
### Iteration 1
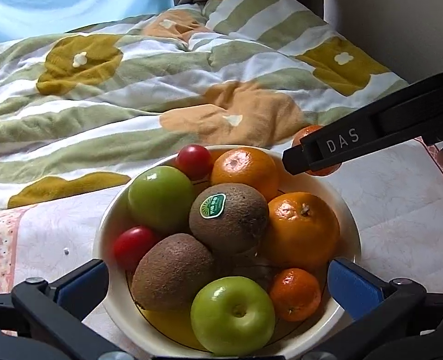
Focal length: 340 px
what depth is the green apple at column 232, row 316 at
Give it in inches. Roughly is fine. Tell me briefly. Close to 7 inches.
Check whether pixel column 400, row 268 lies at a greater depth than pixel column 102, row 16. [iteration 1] no

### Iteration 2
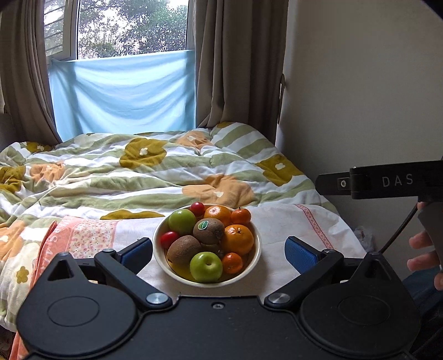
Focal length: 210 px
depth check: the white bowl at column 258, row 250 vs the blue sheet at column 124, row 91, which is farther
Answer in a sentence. It would be the blue sheet.
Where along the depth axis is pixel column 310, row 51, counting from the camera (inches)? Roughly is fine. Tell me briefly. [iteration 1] Estimated at 35 inches.

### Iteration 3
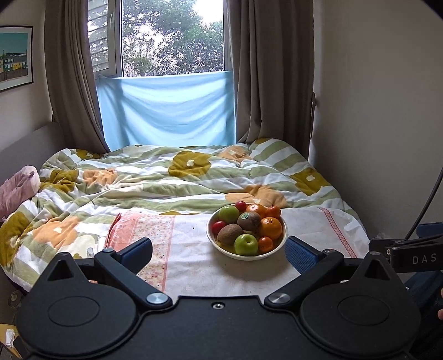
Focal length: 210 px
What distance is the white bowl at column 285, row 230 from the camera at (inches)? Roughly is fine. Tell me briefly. Somewhere near 19 inches.
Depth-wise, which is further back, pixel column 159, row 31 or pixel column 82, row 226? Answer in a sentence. My answer is pixel column 159, row 31.
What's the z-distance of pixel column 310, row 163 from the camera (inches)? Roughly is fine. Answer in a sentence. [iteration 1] The depth is 7 inches.
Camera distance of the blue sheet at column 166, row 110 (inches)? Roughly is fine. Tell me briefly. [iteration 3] Approximately 62 inches.
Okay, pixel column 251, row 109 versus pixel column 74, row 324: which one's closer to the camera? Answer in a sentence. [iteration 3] Pixel column 74, row 324 is nearer the lens.
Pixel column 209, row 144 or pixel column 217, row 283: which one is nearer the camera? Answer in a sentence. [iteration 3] That would be pixel column 217, row 283.
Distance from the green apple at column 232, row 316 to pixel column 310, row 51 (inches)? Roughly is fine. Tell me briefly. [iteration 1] roughly 33 inches
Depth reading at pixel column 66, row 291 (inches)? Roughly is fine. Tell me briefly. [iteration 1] About 4 inches.
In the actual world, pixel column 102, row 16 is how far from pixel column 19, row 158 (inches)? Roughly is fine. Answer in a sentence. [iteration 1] I'd say 34 inches.
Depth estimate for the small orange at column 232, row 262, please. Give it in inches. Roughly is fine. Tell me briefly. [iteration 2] Somewhere near 13 inches.
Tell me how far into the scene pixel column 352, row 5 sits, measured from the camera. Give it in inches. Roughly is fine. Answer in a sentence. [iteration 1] That's 43 inches.
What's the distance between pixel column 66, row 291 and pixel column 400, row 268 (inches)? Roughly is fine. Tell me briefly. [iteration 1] Roughly 10 inches in a straight line.
